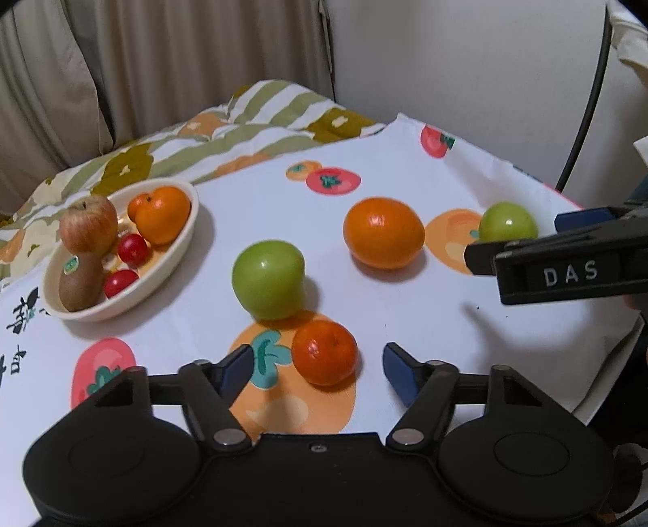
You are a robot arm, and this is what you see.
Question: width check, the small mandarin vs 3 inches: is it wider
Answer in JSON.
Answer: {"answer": false}

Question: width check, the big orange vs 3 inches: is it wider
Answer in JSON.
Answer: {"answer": false}

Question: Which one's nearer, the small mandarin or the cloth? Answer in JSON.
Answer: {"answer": "small mandarin"}

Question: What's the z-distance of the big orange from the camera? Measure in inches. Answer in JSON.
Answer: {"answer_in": 7.9}

